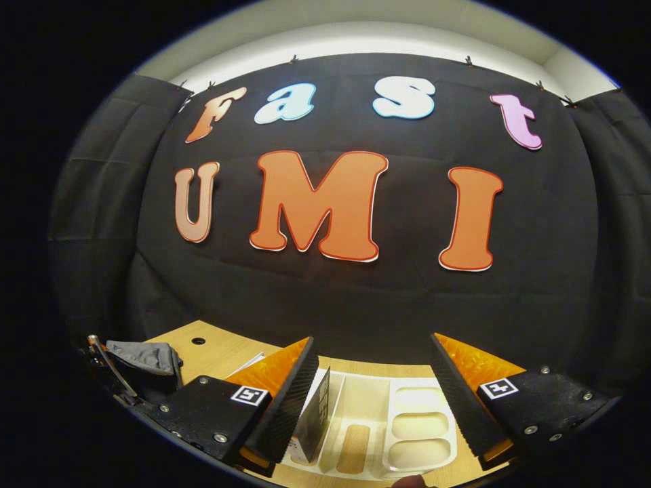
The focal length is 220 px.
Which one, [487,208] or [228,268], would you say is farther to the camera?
[228,268]

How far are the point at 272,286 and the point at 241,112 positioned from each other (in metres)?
0.719

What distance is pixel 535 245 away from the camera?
405 mm

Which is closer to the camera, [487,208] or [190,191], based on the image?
[487,208]

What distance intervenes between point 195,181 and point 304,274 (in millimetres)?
578

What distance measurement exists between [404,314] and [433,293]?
0.102 m

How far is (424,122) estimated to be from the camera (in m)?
0.463

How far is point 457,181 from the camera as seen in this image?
455mm

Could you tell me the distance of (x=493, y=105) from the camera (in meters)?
0.394

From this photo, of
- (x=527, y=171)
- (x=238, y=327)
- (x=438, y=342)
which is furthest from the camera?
(x=238, y=327)

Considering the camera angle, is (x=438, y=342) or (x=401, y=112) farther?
(x=401, y=112)

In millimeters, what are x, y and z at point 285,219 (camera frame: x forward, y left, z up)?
(582, 110, 73)

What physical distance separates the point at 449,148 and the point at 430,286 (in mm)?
419

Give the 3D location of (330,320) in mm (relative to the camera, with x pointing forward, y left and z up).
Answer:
(597, -9, -251)

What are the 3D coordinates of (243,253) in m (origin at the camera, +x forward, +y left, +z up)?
(0.646, 0.255, -0.030)

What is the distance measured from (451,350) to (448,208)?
1.523 ft

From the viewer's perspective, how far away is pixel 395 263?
1.711 ft

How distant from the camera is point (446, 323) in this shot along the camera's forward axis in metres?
0.502

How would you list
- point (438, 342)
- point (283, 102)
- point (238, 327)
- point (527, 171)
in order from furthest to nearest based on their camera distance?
point (238, 327)
point (283, 102)
point (527, 171)
point (438, 342)

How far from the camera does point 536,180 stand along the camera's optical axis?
0.385 m

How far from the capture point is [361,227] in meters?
0.528

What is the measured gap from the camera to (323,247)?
1.844 ft

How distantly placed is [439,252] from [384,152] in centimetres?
32.3
